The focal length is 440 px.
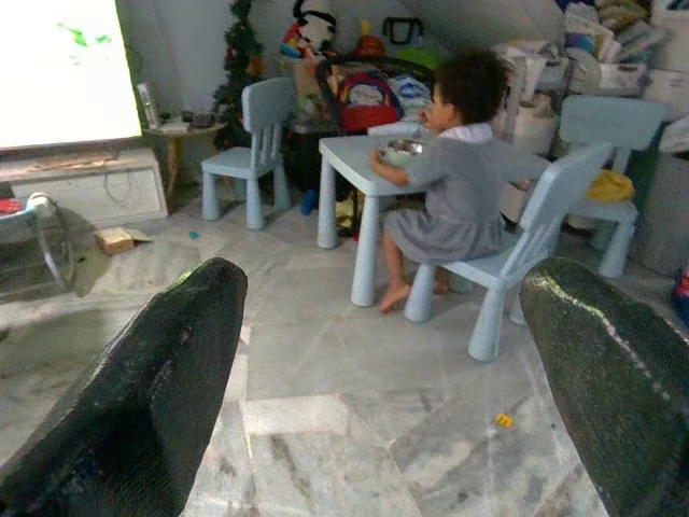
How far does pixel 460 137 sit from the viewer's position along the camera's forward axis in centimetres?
119.1

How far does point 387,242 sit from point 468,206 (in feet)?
0.981

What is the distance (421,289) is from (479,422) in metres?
0.438

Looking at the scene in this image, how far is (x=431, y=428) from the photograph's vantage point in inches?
44.13

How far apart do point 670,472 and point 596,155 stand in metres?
1.223

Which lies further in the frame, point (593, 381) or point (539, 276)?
point (539, 276)

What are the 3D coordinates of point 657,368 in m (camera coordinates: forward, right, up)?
(0.062, 0.045, -0.017)

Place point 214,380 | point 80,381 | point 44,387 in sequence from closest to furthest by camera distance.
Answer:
1. point 80,381
2. point 214,380
3. point 44,387

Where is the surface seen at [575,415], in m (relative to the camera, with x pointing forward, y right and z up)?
(0.081, 0.043, -0.030)

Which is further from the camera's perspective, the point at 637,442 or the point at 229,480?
the point at 229,480

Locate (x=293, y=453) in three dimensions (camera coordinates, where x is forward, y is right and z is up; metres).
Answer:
(1.046, -0.117, -0.483)

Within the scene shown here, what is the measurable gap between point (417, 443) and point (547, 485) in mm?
306

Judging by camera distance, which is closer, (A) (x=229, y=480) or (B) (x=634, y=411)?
(B) (x=634, y=411)

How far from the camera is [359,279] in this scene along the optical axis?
1.486 m

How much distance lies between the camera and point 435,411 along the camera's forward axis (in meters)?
1.163

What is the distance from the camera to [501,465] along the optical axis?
1.041 meters

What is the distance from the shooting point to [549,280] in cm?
9.0

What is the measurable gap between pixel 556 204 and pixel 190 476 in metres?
1.153

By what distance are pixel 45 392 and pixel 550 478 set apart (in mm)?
1308

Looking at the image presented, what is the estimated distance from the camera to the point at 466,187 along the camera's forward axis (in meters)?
1.223

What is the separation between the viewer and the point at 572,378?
0.081 meters

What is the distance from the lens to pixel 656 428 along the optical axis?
61mm

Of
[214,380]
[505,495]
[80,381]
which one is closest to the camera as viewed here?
[80,381]
